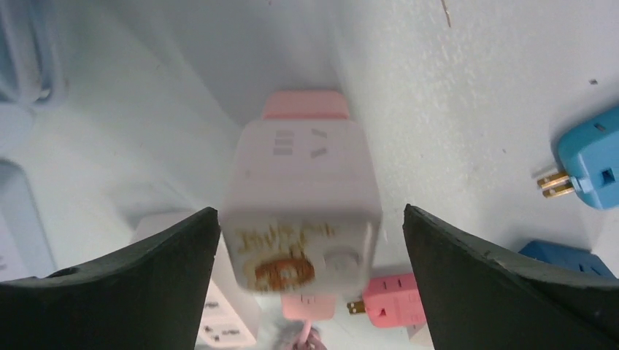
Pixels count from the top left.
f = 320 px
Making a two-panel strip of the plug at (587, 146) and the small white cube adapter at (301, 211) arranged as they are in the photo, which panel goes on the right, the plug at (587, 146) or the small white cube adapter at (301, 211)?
the plug
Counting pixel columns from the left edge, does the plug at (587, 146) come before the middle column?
no
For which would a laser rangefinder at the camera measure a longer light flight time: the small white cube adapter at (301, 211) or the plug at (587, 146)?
the plug
